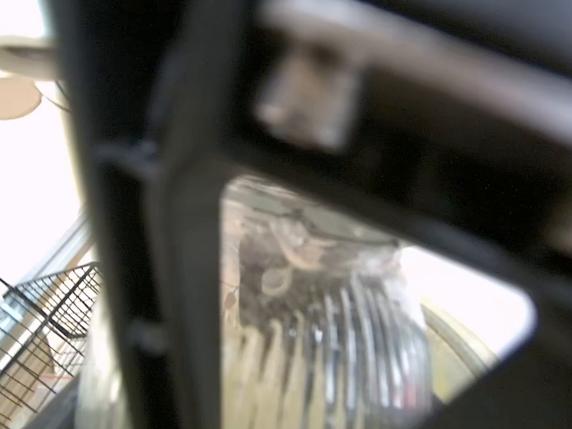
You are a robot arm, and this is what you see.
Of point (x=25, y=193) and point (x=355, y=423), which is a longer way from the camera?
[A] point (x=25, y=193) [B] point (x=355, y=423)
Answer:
[A]
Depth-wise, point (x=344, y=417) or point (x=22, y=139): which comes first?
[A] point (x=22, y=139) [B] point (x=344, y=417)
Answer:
[B]
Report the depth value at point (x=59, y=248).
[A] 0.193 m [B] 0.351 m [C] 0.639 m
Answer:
[B]
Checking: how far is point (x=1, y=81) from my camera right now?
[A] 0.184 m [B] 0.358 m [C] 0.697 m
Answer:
[B]
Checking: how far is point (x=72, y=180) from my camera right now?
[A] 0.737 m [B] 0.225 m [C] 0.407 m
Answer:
[C]
